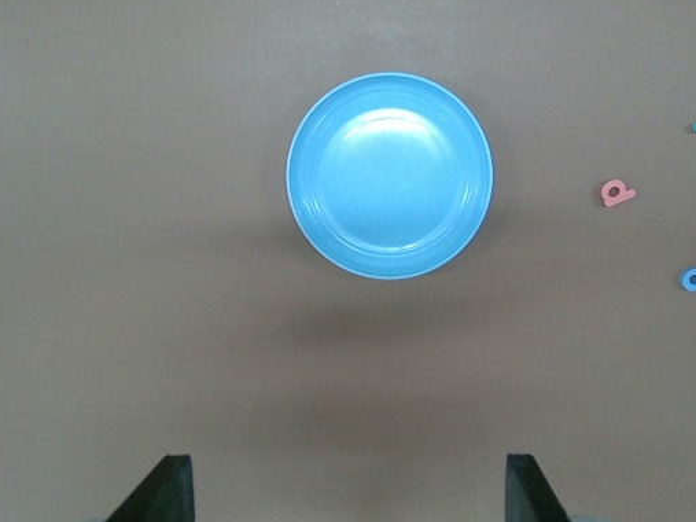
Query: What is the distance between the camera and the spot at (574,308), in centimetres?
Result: It's 55.3 centimetres away.
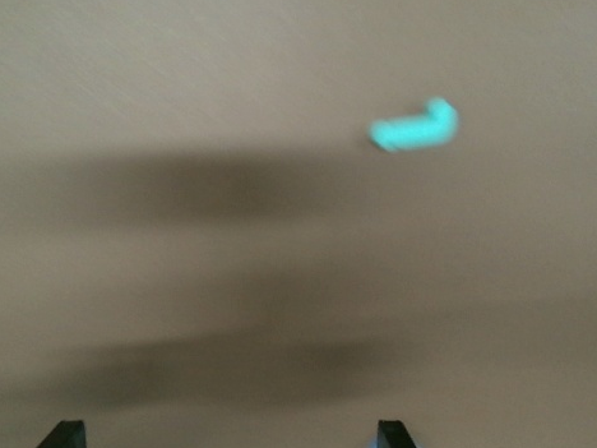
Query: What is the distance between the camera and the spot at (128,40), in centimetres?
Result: It's 18.2 centimetres away.
